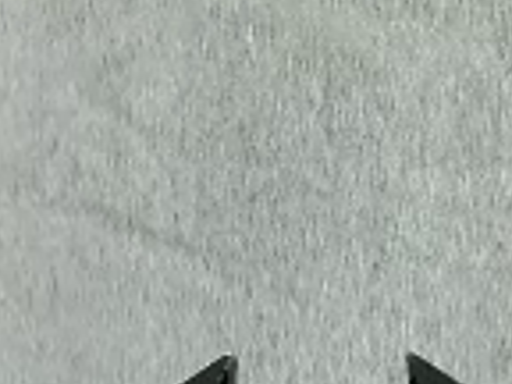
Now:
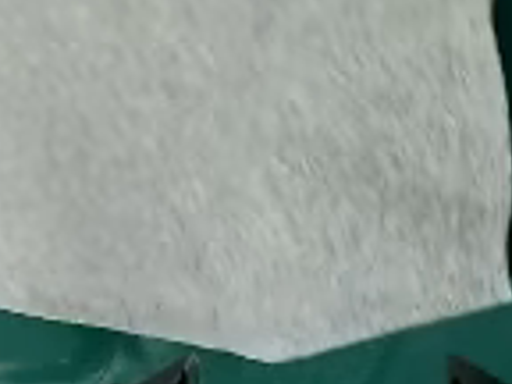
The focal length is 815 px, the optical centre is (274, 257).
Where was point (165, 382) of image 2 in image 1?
on the gripper
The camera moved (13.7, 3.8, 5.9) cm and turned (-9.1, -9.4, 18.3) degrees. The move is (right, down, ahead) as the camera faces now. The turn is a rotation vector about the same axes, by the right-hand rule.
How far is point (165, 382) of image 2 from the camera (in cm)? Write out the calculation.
Same point in image 1: it moves with the camera, so can't triangulate
Depth ≈ 15.0 cm
